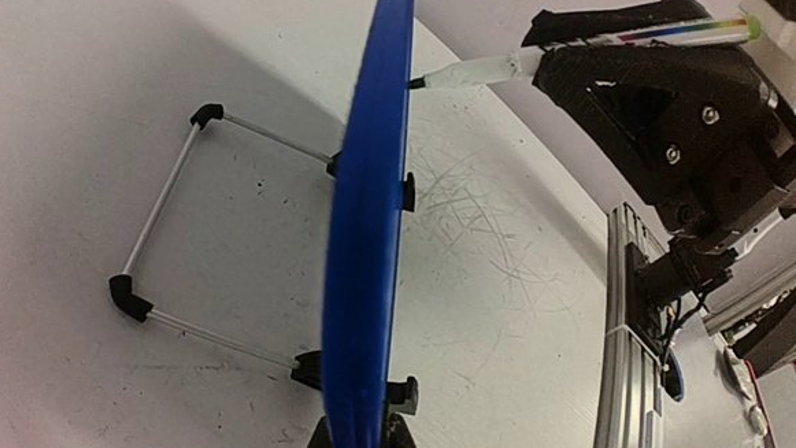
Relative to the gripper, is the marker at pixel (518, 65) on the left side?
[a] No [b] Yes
a

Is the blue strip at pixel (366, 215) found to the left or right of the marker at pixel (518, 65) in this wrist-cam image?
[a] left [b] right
a

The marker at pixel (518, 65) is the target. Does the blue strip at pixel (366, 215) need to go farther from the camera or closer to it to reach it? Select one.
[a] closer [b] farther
b

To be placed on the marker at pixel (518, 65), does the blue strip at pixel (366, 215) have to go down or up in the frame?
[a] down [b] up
b

